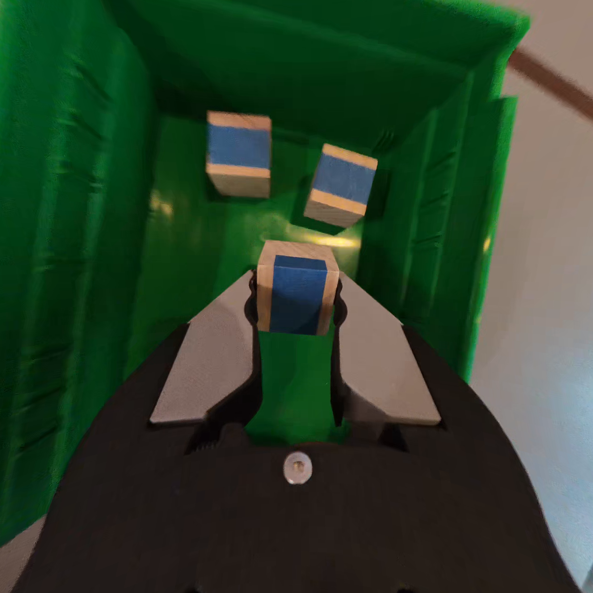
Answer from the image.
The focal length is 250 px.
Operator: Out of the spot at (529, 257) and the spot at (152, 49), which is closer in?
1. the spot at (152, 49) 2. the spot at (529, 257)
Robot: 1
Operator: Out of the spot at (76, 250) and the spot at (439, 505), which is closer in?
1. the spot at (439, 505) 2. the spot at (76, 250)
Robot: 1
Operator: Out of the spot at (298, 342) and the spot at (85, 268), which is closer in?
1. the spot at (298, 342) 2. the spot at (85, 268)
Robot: 2
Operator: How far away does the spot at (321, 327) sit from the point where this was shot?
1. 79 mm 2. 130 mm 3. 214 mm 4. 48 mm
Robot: 2
